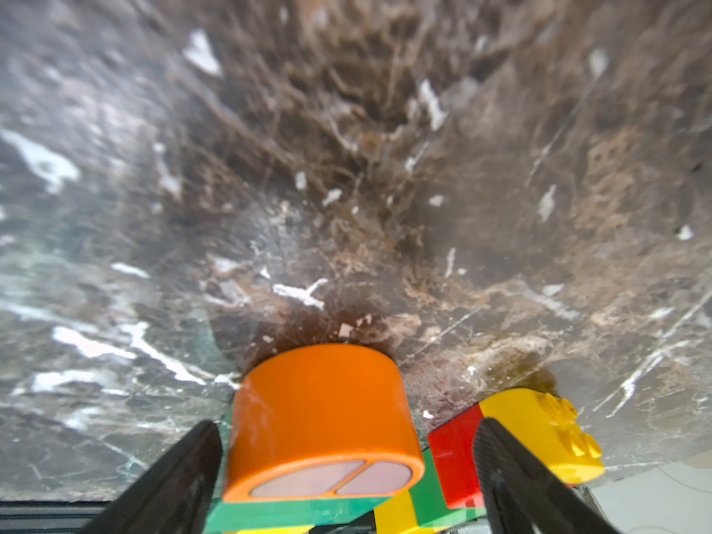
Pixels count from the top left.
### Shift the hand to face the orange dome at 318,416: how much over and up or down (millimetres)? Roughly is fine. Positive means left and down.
9, -16

